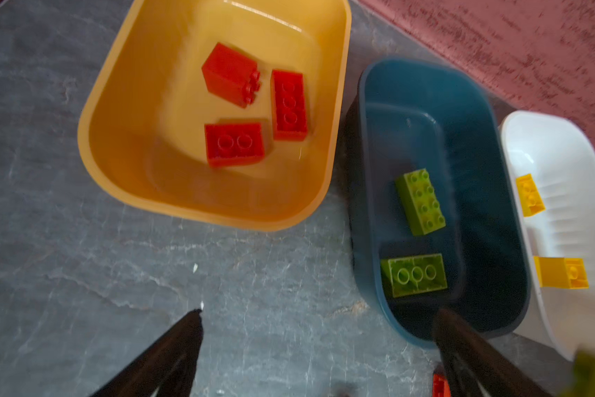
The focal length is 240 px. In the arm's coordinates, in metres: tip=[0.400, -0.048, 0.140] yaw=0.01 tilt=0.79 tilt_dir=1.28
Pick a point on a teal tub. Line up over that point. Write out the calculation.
Teal tub: pixel (467, 124)
Spot straight below the gripper: (275, 288)
Error right in the image ≈ 0.215 m
Error up in the image ≈ 0.166 m
Image right, in the arm's axes = (cos(yaw), sin(yaw)) = (cos(0.01), sin(0.01)) = (1.000, 0.010)
Image up, in the arm's axes = (-sin(yaw), cos(yaw)) = (-0.010, 1.000)
Move = error right * image right + error up * image up = 0.215 * (1.000, 0.010) + 0.166 * (-0.010, 1.000) = (0.213, 0.168) m
New position = tip + move = (0.400, -0.048) + (0.213, 0.168) = (0.613, 0.120) m
Distance to move = sqrt(0.213^2 + 0.168^2) = 0.271 m
Lined up before the move (within 0.02 m)? 0.271 >= 0.02, so no
